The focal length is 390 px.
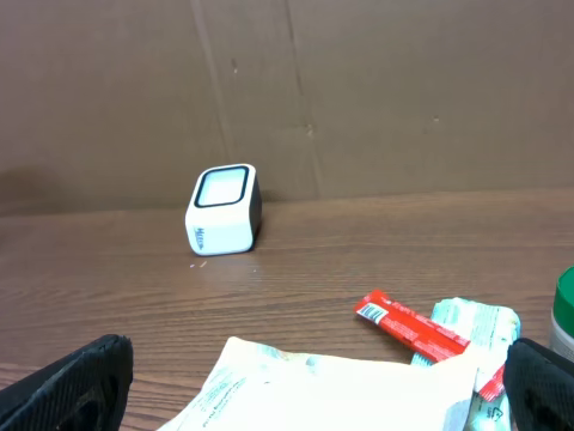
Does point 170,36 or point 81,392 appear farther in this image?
point 170,36

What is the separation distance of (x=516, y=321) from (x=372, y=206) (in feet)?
1.091

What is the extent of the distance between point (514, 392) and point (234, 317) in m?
0.351

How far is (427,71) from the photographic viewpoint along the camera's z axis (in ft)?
1.725

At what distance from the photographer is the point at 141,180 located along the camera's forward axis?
30.04 inches

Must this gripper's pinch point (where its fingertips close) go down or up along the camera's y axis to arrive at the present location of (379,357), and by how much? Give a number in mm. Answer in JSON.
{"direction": "down", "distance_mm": 86}

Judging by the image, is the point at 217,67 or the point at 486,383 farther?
the point at 217,67

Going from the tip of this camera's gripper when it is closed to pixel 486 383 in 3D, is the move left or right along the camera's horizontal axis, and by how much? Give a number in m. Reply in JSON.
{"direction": "right", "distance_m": 0.122}

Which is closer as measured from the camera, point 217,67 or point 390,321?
point 390,321

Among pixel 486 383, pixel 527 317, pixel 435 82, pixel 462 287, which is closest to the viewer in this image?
pixel 486 383

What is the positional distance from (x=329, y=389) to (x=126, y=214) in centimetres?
62.0

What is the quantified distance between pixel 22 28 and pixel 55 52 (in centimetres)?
6.6

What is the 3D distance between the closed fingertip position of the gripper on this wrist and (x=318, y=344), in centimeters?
27.2

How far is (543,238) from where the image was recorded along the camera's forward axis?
1.405 feet

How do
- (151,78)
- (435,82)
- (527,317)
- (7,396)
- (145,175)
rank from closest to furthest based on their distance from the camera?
(7,396), (527,317), (435,82), (151,78), (145,175)

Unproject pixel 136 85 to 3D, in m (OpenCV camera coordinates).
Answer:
(-0.252, -0.220, 0.677)

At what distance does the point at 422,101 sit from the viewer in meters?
0.544

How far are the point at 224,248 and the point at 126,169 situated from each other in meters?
0.339

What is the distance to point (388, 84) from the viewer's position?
1.802 ft

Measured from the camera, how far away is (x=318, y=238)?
534 millimetres

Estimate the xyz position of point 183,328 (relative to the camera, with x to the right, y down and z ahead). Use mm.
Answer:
(-106, 118, 415)

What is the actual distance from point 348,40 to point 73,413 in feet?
1.831

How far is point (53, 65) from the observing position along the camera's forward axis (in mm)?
711

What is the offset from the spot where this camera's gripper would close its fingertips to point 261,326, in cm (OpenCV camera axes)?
(-3.3, 7.6, 29.8)

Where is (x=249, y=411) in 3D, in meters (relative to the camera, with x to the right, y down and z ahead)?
(-0.024, 0.130, 0.260)

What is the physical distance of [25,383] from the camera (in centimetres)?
7.2

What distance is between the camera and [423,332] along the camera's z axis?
302mm
